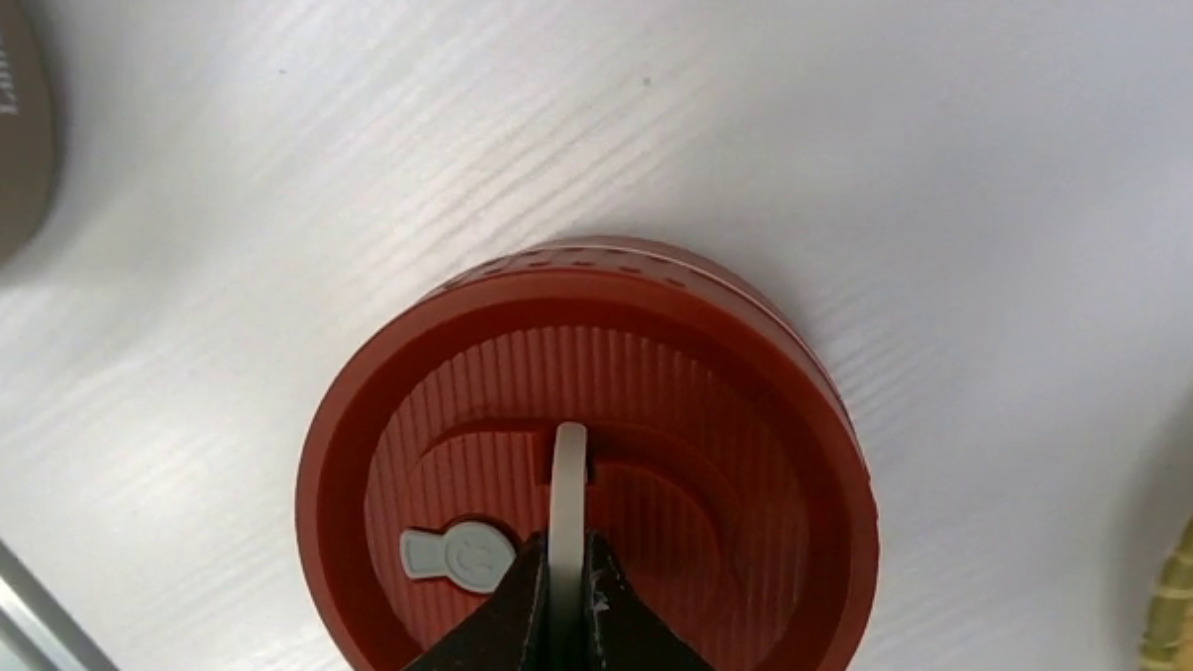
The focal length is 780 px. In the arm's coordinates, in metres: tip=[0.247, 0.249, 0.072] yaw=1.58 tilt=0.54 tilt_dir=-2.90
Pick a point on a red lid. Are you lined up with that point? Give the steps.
Red lid: pixel (731, 499)
Where the gripper would land: (601, 436)
Error right in the picture ≈ 0.029 m
Error up in the picture ≈ 0.011 m, ignoring height (the point only appears below the landing spot because of the viewpoint)
Picture right, in the arm's axes = (cos(yaw), sin(yaw)) = (cos(1.58), sin(1.58)) = (-0.009, 1.000)
Picture up, in the arm's axes = (-sin(yaw), cos(yaw)) = (-1.000, -0.009)
Move = error right × picture right + error up × picture up = 0.029 × (-0.009, 1.000) + 0.011 × (-1.000, -0.009) = (-0.011, 0.029) m
New position = tip + move = (0.247, 0.249) + (-0.011, 0.029) = (0.236, 0.278) m
Length of the move = √((-0.011)² + 0.029²) = 0.031 m
Lined up (within 0.02 m)? 0.031 ≥ 0.02, so no
